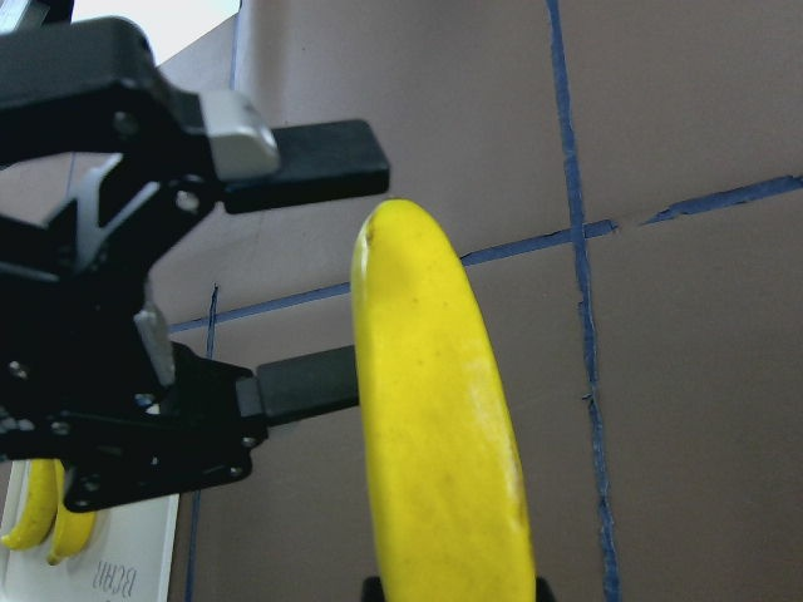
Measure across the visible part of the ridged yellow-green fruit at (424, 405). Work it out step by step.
Actual size: about 3.4 cm
Edges: (361, 414), (503, 395)
Apparent size = sqrt((503 - 361)^2 + (414 - 395)^2) = 143 px
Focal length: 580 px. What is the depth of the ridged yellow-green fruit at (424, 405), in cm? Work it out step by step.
Distance from the camera = focal length * actual size / apparent size = 580 * 3.4 / 143 = 13.8 cm
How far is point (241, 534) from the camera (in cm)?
52.3
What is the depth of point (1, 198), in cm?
108.1
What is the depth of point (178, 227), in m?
0.141
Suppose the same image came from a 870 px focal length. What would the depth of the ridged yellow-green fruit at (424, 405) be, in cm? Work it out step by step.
Distance from the camera = focal length * actual size / apparent size = 870 * 3.4 / 143 = 20.7 cm
